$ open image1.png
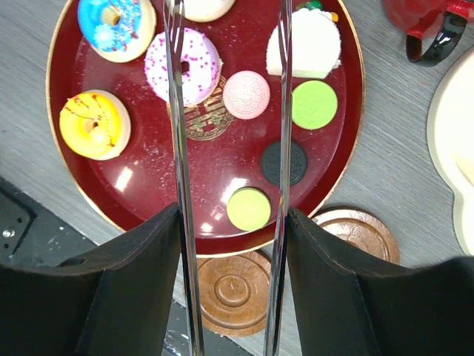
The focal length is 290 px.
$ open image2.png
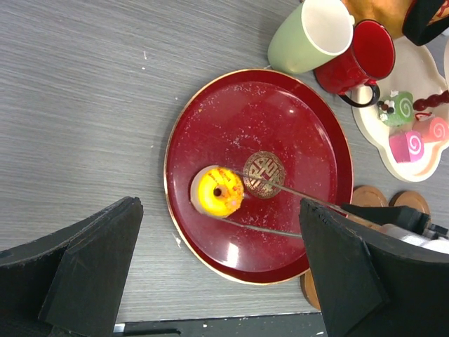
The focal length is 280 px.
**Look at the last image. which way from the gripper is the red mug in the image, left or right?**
right

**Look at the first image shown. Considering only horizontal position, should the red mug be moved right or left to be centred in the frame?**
left

